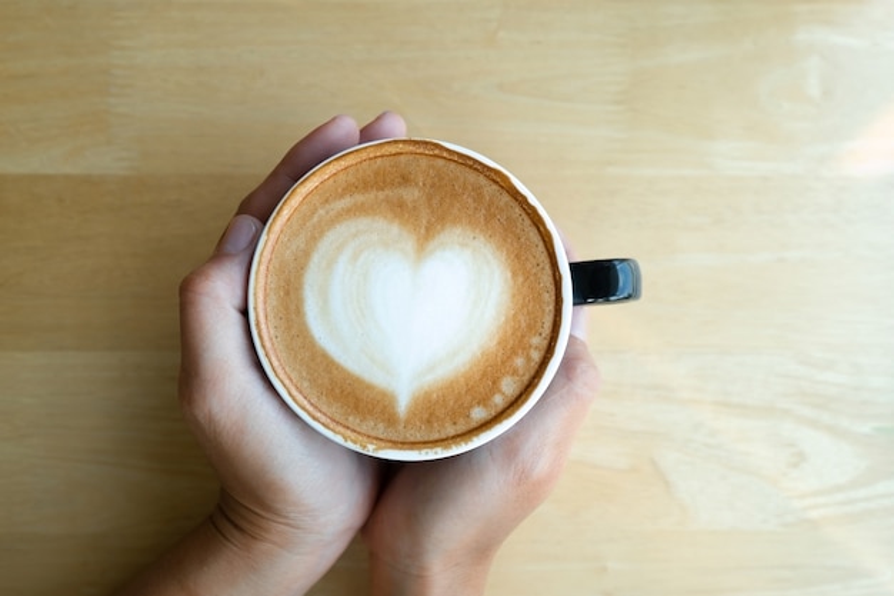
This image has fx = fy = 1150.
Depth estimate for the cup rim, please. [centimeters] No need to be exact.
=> 36
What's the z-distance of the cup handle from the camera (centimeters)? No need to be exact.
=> 36
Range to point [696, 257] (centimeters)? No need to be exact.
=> 44
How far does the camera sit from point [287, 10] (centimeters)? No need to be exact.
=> 44
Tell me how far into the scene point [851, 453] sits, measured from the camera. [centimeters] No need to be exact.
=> 44
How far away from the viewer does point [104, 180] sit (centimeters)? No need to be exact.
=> 44
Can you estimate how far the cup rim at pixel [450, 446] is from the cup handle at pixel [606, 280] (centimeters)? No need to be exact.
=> 7
